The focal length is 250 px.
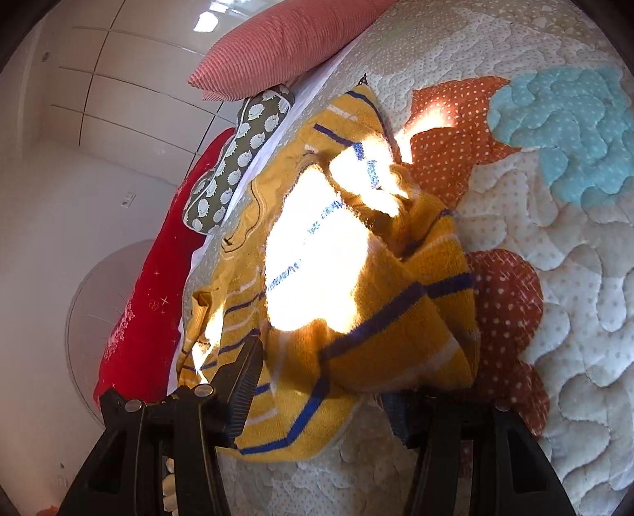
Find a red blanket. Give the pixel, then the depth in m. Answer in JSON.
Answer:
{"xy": [153, 280], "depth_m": 0.651}

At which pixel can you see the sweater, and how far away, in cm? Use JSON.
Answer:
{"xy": [361, 313], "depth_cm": 8.4}

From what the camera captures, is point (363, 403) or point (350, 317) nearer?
point (350, 317)

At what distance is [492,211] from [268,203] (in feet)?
0.82

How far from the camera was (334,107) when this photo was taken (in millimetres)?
190

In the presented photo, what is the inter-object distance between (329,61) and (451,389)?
0.57 metres

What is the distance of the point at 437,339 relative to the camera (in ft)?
0.23

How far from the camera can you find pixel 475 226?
3.65 inches

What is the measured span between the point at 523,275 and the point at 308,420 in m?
0.11

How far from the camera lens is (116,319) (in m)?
1.17

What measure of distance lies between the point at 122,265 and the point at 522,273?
1.98m

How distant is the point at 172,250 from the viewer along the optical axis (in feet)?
2.30

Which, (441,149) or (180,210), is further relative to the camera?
(180,210)

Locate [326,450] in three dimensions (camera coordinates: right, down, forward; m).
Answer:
(0.006, 0.109, 0.112)

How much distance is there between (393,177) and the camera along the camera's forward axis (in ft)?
0.37

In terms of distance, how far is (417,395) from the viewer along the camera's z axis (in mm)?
70

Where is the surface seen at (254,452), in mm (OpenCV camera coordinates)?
(-41, 125, 123)

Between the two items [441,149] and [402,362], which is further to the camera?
[441,149]

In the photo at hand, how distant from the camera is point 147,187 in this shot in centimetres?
191.0
